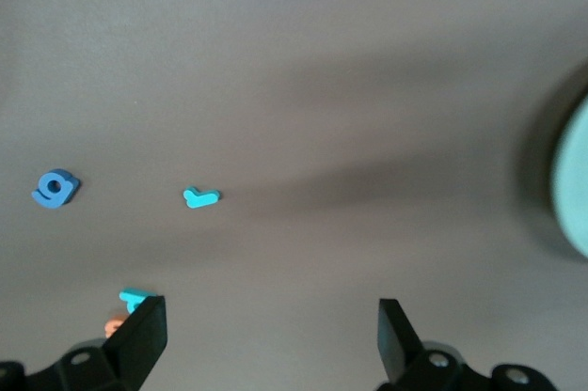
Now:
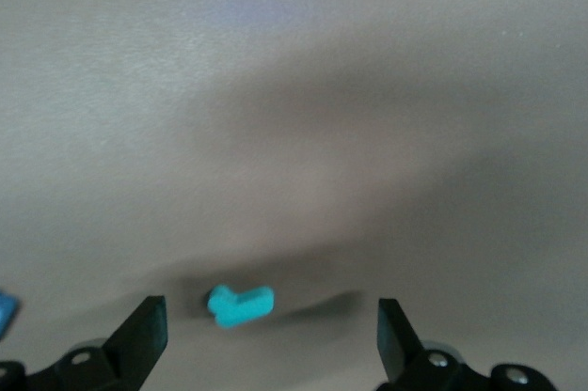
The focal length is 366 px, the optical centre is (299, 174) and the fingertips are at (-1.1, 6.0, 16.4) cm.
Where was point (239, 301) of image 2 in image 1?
[200, 195]
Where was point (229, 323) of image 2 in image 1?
[194, 206]
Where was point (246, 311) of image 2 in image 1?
[203, 200]
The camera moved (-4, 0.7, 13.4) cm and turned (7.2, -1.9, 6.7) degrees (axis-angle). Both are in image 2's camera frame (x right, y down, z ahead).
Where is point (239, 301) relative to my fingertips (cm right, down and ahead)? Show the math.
Match in image 1: (200, 195)
Lens distortion: small
Without the rotation = (200, 195) rotated by (-7.2, 1.9, -6.7) degrees = (217, 252)
Disparity in y = 252 - 301 = -49 px
Pixels from centre = 252 - 174 = 78 px
Depth = (focal length · move down - pixels from centre · move ahead) / disparity = (366 · 0.7 - 78 · 13.4) / (-49) = (256.2 - 1045.2) / (-49) = -789 / (-49) = 16.1 cm
Right of the camera = (x - centre x) · depth / focal length = (239 - 299) · 16.1 / 366 = -2.6 cm
Down from the camera = (y - centre y) · depth / focal length = (301 - 174) · 16.1 / 366 = 5.6 cm
From the fingertips = (right, down, depth) - fingertips = (-2.6, 5.6, 16.1) - (-1.1, 6.0, 16.4) = (-1.5, -0.4, -0.3) cm
Between the fingers? yes
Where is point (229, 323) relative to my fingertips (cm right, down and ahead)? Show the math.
Match in image 1: (194, 206)
Lens distortion: small
Without the rotation = (194, 206) rotated by (-7.2, 1.9, -6.7) degrees = (212, 264)
Disparity in y = 264 - 323 = -59 px
Pixels from centre = 264 - 174 = 90 px
Depth = (focal length · move down - pixels from centre · move ahead) / disparity = (366 · 0.7 - 90 · 13.4) / (-59) = (256.2 - 1206) / (-59) = -949.8 / (-59) = 16.1 cm
Right of the camera = (x - centre x) · depth / focal length = (229 - 299) · 16.1 / 366 = -3.1 cm
Down from the camera = (y - centre y) · depth / focal length = (323 - 174) · 16.1 / 366 = 6.6 cm
From the fingertips = (right, down, depth) - fingertips = (-3.1, 6.6, 16.1) - (-1.1, 6.0, 16.4) = (-2.0, 0.6, -0.3) cm
Between the fingers? maybe
